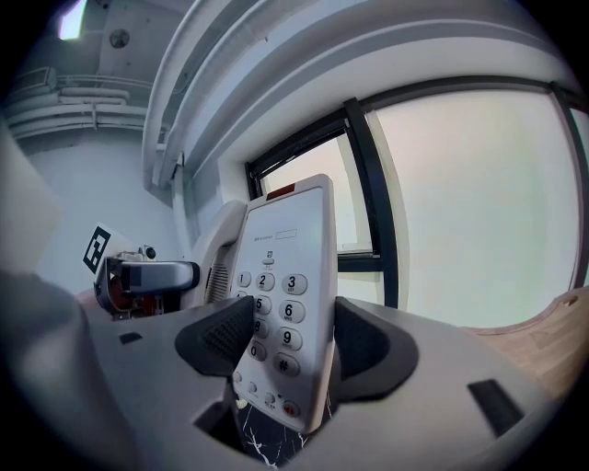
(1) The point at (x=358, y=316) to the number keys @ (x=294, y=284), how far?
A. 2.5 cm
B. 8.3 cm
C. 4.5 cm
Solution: C
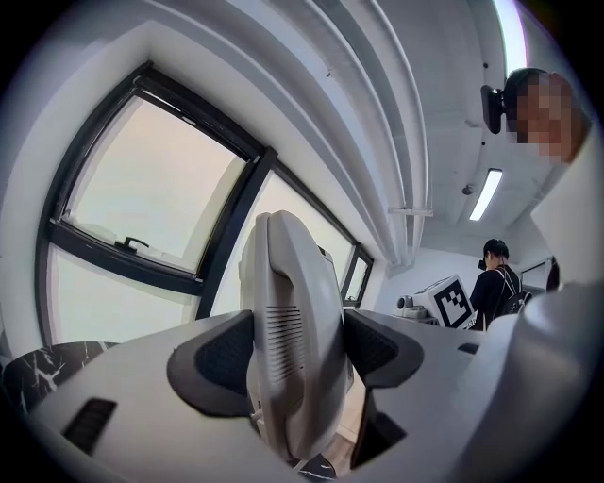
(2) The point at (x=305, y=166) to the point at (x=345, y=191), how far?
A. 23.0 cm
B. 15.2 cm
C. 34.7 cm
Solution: C
